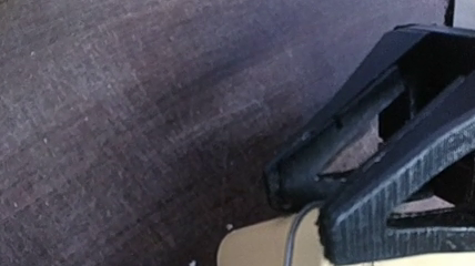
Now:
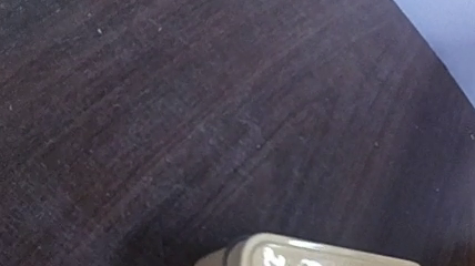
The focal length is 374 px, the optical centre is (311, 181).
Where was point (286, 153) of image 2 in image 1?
hidden
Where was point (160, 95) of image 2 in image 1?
[253, 10]
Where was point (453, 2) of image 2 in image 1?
out of view
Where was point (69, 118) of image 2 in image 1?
out of view
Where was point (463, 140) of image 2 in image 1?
out of view
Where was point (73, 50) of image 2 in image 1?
out of view
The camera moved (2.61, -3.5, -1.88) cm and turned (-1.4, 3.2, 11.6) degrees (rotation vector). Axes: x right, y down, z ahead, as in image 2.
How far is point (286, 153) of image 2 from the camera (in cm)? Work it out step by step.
Match in image 1: hidden, so can't triangulate
Estimated depth ≈ 23.1 cm
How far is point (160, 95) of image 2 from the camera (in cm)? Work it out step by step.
Match in image 1: (253, 10)
Lens distortion: too large to triangulate
Estimated depth ≈ 18.6 cm
